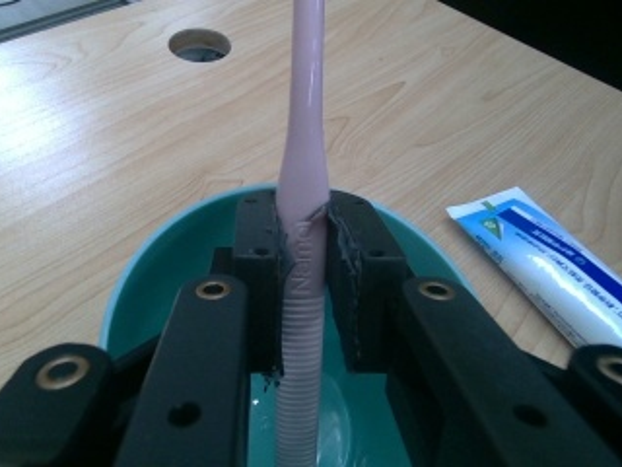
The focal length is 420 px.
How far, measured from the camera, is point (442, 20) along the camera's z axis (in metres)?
0.416

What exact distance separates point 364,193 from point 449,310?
0.192 meters

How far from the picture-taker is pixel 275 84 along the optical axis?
1.023ft

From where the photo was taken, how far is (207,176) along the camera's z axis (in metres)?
0.247

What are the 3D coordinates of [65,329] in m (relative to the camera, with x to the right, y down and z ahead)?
(-0.110, 0.043, 0.178)

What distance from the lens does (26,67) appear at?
27.8 centimetres

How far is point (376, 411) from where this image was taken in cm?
15.8

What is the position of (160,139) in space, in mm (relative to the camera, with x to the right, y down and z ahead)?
(-95, -60, 259)

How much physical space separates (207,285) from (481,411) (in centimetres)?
4.7

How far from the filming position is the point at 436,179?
279 mm

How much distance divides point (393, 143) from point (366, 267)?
0.748 ft

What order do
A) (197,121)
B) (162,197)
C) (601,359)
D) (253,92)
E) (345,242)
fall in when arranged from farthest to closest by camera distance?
(253,92) > (197,121) > (162,197) > (345,242) > (601,359)

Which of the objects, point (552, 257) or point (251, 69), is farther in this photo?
point (251, 69)

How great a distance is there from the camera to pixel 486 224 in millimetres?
245

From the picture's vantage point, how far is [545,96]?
0.361 m

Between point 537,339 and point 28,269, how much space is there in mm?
254

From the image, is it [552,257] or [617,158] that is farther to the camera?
[617,158]

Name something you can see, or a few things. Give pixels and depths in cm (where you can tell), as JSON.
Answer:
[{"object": "teal cup", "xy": [154, 283]}, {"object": "pink toothbrush", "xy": [304, 176], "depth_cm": 9.9}]
